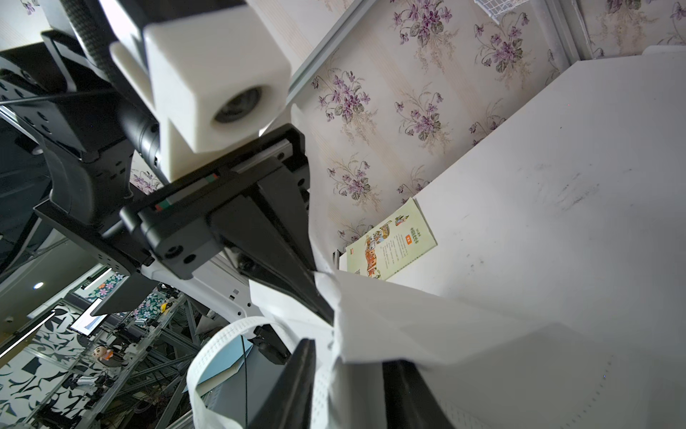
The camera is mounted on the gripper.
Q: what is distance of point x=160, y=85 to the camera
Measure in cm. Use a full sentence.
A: From the viewpoint of this photo, point x=160, y=85 is 6.3 centimeters away.
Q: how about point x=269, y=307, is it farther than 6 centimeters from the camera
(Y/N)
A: Y.
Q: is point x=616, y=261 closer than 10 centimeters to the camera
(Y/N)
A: N.
